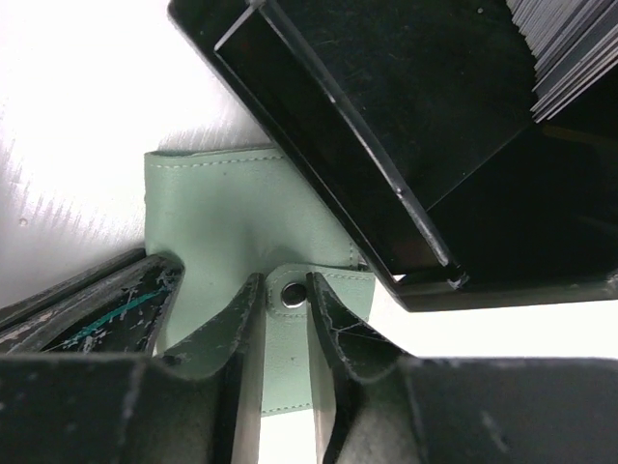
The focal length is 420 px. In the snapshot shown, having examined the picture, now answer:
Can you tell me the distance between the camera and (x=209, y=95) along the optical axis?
13.7 cm

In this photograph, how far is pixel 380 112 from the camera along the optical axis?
15.1cm

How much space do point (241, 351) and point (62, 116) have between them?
0.101 meters

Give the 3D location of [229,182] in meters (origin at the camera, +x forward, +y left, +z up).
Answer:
(0.140, 0.027, 0.017)

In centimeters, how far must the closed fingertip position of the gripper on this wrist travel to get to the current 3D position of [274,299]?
0.9

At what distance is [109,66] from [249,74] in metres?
0.053

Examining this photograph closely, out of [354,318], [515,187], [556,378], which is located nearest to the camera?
[556,378]

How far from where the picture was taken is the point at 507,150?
0.531ft

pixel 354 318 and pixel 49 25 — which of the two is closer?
pixel 354 318

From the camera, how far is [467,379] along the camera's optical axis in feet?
0.107

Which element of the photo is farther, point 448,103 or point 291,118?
point 448,103

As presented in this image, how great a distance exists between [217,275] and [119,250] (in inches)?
1.39

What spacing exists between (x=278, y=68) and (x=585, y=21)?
0.299ft

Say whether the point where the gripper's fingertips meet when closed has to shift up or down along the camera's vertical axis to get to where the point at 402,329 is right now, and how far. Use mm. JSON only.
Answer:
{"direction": "down", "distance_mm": 24}

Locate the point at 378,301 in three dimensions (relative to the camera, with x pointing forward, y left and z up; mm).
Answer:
(174, -28, -29)

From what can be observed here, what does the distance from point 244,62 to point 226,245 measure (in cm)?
6.5

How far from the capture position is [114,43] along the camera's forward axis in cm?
12.6

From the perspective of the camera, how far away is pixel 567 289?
10.6 cm

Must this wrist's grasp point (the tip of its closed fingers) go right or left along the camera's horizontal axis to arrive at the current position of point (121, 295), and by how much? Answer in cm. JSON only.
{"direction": "left", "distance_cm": 4.7}

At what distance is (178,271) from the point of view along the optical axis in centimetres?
14.1

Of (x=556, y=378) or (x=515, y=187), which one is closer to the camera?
(x=556, y=378)

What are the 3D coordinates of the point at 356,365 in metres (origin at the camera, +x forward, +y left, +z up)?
(0.071, -0.008, -0.023)

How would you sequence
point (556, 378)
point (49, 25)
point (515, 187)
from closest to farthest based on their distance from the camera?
point (556, 378)
point (49, 25)
point (515, 187)

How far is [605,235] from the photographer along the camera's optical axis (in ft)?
0.353

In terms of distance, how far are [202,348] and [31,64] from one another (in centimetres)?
10.5

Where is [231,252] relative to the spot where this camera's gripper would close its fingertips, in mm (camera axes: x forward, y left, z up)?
(-2, 19, 10)

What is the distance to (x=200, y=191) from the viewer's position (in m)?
0.139
